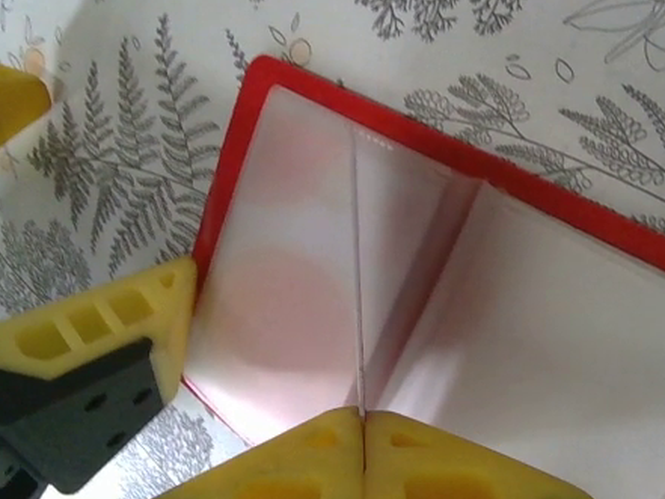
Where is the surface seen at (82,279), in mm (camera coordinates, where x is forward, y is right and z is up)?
(225, -94, -11)

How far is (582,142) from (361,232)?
5.7cm

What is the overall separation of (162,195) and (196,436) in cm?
8.1

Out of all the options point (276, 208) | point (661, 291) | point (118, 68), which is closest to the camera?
point (661, 291)

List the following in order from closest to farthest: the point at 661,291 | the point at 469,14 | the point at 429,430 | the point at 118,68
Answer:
the point at 429,430 → the point at 661,291 → the point at 469,14 → the point at 118,68

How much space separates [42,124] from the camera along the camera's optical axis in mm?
228

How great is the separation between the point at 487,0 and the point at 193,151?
0.331 feet

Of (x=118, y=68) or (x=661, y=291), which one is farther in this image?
(x=118, y=68)

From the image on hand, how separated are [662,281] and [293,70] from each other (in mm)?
105

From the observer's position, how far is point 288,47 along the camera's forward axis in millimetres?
164

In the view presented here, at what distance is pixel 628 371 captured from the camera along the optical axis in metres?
0.125

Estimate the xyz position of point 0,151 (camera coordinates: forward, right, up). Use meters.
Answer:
(0.245, -0.137, 0.041)

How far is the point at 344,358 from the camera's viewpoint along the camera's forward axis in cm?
15.6

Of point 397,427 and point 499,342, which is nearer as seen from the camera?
point 397,427

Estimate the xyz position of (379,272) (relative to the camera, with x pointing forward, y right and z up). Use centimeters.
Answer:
(14.8, 1.2, -0.6)

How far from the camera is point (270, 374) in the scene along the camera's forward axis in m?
0.170

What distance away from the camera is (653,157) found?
11.9 centimetres

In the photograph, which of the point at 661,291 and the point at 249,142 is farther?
the point at 249,142

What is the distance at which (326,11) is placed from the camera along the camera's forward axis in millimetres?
157

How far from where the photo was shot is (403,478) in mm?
71

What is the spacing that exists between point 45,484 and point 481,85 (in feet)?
0.508

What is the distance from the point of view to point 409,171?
5.61 inches
